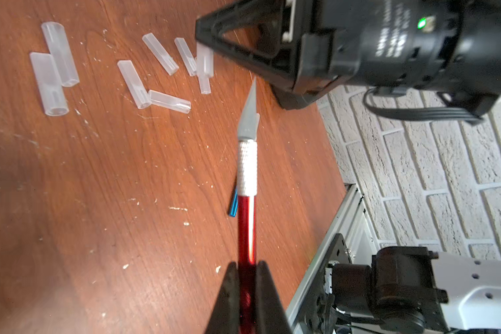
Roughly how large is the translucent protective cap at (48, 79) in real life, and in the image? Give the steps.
Physical span ≈ 4.2 cm
Opposite edges: (41, 53), (58, 115)
Span in pixels = √((58 − 41)² + (115 − 53)²) = 64 px
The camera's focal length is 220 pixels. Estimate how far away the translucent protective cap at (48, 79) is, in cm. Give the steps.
Distance = focal length × physical span ÷ span in pixels = 220 × 4.2 ÷ 64 = 14.4 cm
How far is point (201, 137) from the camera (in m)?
0.247
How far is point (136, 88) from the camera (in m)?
0.196
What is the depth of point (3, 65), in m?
0.142
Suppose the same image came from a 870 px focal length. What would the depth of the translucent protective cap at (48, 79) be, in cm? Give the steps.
Distance = focal length × physical span ÷ span in pixels = 870 × 4.2 ÷ 64 = 57.1 cm
